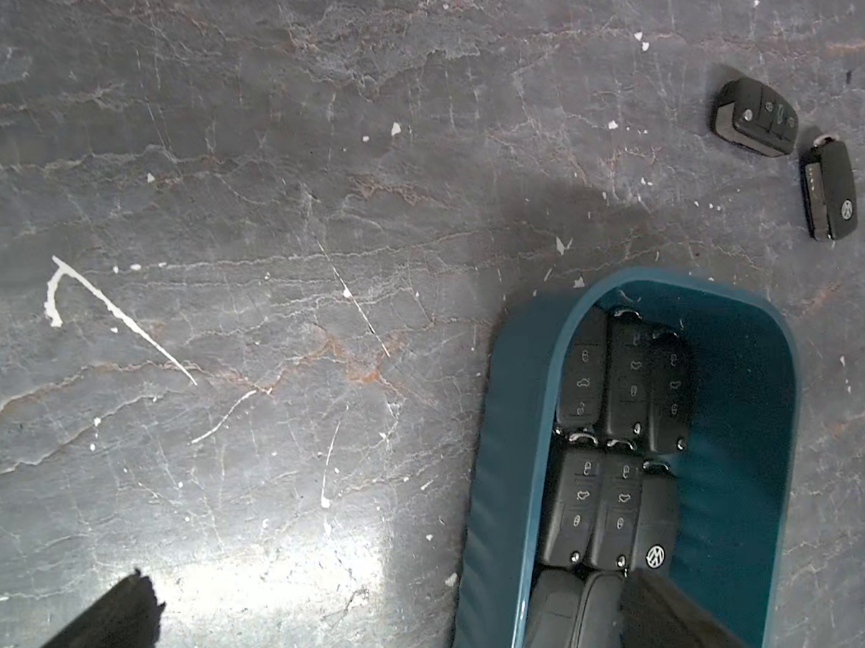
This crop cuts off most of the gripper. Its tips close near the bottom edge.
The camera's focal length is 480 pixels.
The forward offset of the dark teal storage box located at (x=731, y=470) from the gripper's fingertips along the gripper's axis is 15.0 cm.
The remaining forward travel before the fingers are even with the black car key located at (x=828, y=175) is 28.2 cm.
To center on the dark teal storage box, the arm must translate right.
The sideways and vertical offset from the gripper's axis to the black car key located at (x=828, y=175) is 30.5 cm right and 3.0 cm up.
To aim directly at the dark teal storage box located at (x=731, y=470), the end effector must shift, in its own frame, down.
